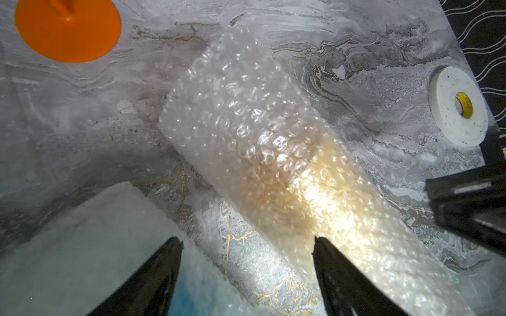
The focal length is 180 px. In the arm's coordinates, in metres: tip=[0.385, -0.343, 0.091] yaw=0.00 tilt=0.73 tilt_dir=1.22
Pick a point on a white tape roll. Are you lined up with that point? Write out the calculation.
White tape roll: pixel (457, 89)
Where the gripper would land if lowered vertically: (226, 225)
Error right in the image ≈ 0.368 m
Error up in the image ≈ 0.180 m
Image right, in the arm's axes = (cos(yaw), sin(yaw)) = (cos(0.00), sin(0.00)) = (1.000, 0.000)
Image up, in the arm's axes = (-sin(yaw), cos(yaw)) = (0.000, 1.000)
Move = error right · image right + error up · image up = 0.368 · (1.000, 0.000) + 0.180 · (0.000, 1.000) = (0.368, 0.180) m
Target = tip + move = (0.385, -0.343) + (0.368, 0.180) = (0.753, -0.163) m
Distance to move = √(0.368² + 0.180²) = 0.410 m
Lined up (within 0.02 m)? 0.410 ≥ 0.02, so no
